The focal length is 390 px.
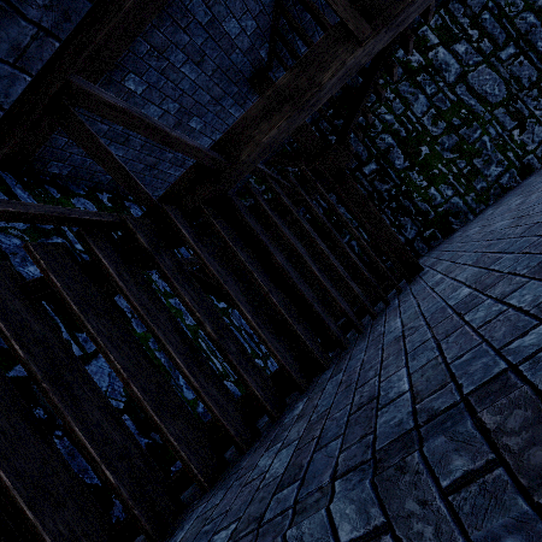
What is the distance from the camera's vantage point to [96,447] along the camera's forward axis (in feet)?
8.07

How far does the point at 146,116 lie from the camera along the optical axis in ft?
8.46

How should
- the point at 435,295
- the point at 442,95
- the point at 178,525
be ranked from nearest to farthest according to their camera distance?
the point at 178,525 < the point at 435,295 < the point at 442,95

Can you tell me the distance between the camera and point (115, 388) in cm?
381

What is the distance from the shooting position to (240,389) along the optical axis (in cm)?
545

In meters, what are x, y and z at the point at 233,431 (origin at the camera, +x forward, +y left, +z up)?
(2.89, 0.28, -1.22)

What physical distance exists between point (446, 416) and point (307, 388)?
232cm

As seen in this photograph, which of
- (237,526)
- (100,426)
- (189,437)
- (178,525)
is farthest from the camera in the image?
(189,437)

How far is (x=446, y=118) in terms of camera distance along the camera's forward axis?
8.16 meters

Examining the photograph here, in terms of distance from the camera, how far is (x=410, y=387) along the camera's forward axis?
1650 millimetres

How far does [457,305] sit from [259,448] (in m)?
1.66

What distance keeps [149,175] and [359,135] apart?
11.6 ft

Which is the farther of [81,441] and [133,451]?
[133,451]

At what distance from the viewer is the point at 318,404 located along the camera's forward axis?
2611 millimetres

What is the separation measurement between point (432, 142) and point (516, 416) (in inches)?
332

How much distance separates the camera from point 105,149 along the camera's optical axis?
259cm

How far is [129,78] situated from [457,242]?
4.96 meters

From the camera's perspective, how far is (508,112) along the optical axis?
778 cm

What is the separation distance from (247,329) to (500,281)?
205 inches

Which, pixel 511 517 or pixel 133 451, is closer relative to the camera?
pixel 511 517

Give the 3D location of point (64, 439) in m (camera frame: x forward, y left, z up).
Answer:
(3.10, 1.59, -1.32)

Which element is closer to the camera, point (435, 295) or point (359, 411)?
point (359, 411)

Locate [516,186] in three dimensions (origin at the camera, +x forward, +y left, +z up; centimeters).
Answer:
(760, -506, 173)
